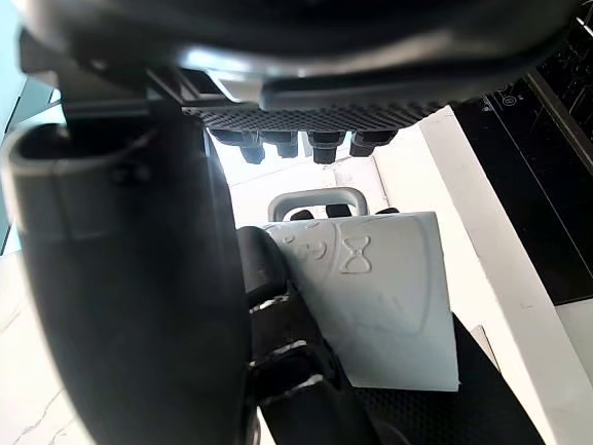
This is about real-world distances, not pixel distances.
The Euclidean distance from the spot at [464, 193] to the spot at [523, 281] measures 9.8cm.
Straight-line distance, the spot at [311, 255] to the spot at [67, 126]: 7.0cm.
The camera is separated from the spot at [149, 60] by 4.7cm.
The 3D distance between the spot at [379, 244] and the spot at [507, 240] comes to 25.4cm.
Depth comparison of the spot at [464, 193] and the spot at [67, 126]: the farther is the spot at [464, 193].
